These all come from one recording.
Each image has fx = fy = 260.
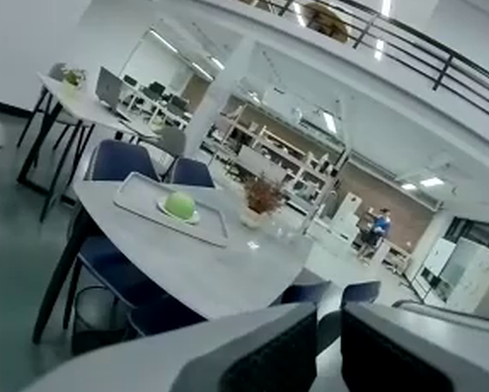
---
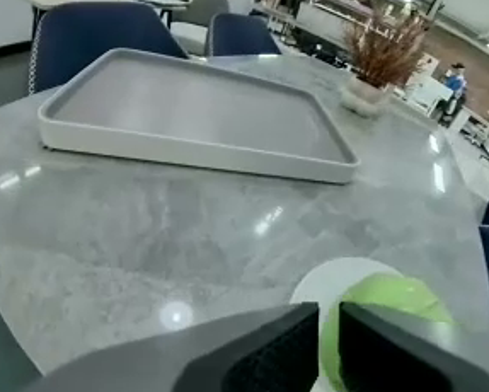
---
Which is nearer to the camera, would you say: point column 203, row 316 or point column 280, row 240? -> Point column 203, row 316, by the look of it.
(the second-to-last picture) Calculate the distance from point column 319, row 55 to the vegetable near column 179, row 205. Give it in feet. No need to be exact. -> About 10 feet, straight-line.
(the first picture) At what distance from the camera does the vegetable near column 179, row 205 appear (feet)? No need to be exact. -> It's about 3 feet away.
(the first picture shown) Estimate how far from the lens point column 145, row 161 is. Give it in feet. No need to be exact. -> It's about 4 feet away.
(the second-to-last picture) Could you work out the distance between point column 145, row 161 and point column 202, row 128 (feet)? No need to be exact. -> Roughly 9 feet in a straight line.
